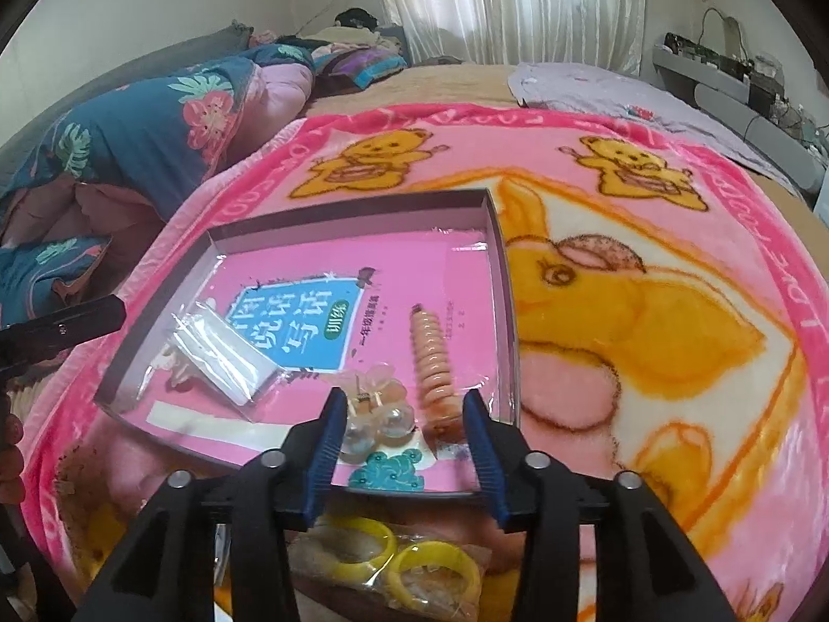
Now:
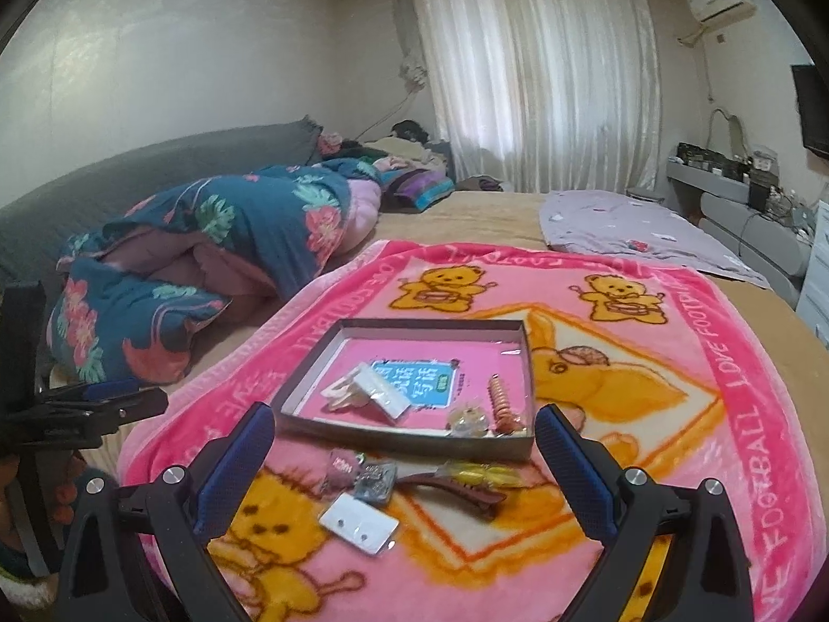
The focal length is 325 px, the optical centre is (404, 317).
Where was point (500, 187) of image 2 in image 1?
[462, 63]
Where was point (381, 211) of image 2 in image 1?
[314, 96]
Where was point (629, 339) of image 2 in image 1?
[665, 228]
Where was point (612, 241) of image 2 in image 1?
[607, 104]
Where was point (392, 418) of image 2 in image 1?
[238, 404]
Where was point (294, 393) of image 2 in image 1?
[137, 358]
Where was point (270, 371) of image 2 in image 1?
hidden
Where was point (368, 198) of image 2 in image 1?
[292, 80]
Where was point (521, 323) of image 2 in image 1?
[485, 194]
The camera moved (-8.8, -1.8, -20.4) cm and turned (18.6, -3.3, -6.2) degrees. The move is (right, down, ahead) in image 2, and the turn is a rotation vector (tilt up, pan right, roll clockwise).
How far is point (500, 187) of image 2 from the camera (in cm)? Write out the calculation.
Same point in image 1: (462, 63)
Lens distortion: too large to triangulate
Depth by eye ≈ 239.8 cm
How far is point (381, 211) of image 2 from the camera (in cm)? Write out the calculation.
Same point in image 1: (314, 96)
Lens distortion: too large to triangulate
Depth by eye ≈ 143.0 cm
